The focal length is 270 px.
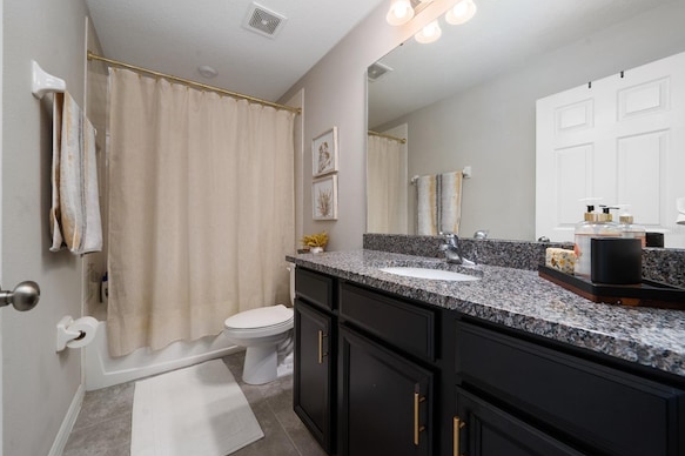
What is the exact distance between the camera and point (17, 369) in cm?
82

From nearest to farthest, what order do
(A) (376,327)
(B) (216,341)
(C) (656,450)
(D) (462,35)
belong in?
(C) (656,450) → (A) (376,327) → (D) (462,35) → (B) (216,341)

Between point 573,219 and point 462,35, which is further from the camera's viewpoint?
point 462,35

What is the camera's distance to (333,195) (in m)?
1.95

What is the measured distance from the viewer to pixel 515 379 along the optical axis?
53cm

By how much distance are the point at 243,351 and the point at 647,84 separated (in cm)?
254

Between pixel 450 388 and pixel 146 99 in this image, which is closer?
pixel 450 388

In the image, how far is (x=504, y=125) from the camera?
1.11m

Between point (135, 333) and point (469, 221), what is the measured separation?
2.14 metres

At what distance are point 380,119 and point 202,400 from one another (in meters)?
1.97

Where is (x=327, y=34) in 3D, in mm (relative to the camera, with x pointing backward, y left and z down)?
(-1831, 109, -1317)

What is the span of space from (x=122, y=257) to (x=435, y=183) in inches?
78.0

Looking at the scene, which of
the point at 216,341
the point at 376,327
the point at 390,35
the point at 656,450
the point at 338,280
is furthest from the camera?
the point at 216,341

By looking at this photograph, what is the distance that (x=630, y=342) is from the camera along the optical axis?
1.29 ft

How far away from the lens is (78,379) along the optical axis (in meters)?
1.45

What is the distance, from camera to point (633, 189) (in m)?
0.81

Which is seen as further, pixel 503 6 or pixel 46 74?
pixel 503 6

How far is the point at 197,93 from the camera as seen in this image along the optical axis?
1.95 meters

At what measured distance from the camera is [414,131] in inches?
57.2

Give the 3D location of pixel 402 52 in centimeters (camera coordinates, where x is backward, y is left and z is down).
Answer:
(-149, -32, -96)

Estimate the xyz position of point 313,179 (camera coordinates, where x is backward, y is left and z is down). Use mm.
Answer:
(-2190, 247, -400)

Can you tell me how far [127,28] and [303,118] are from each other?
128 cm

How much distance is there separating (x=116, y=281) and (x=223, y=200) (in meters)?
0.86
